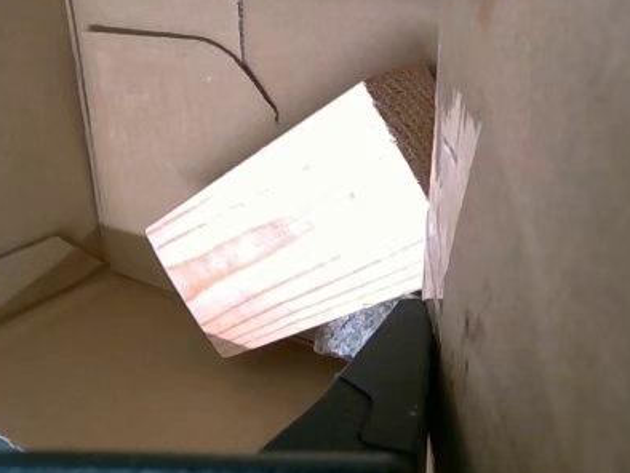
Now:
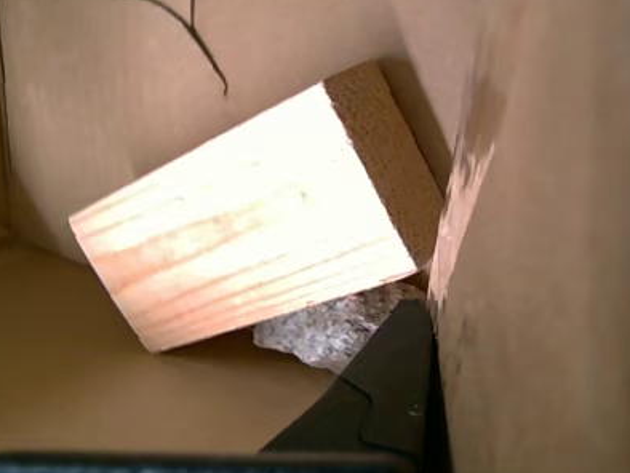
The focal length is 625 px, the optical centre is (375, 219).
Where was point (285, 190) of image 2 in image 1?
[331, 195]
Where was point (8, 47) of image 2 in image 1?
[90, 95]
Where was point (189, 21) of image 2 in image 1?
[240, 56]
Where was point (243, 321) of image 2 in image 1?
[305, 325]
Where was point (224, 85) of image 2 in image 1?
[275, 113]
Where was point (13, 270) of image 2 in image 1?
[105, 297]
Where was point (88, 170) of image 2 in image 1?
[164, 199]
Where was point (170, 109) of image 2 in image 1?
[230, 136]
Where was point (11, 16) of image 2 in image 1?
[91, 68]
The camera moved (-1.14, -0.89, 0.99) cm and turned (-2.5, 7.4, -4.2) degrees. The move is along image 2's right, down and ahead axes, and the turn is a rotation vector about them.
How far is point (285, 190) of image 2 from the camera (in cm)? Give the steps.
Match in image 1: (331, 195)
Lens distortion: small
Without the rotation = (331, 195) rotated by (2.5, -7.4, 4.2) degrees = (251, 161)
Disparity in x = 251 − 285 = -34 px
Pixels from centre = 251 − 375 = -124 px
Depth = (focal length × move right − pixels from centre × move ahead) / disparity = (625 × (-1.14) − (-124) × 0.99) / (-34) = (-712.5 − (-122.76)) / (-34) = -589.74 / (-34) = 17.3 cm
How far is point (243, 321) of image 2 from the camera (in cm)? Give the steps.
Match in image 1: (305, 325)
Lens distortion: small
Without the rotation = (305, 325) rotated by (2.5, -7.4, 4.2) degrees = (216, 291)
Disparity in y = 291 − 321 = -30 px
Pixels from centre = 291 − 219 = 72 px
Depth = (focal length × move down − pixels from centre × move ahead) / disparity = (625 × (-0.89) − 72 × 0.99) / (-30) = (-556.25 − 71.28) / (-30) = -627.53 / (-30) = 20.9 cm
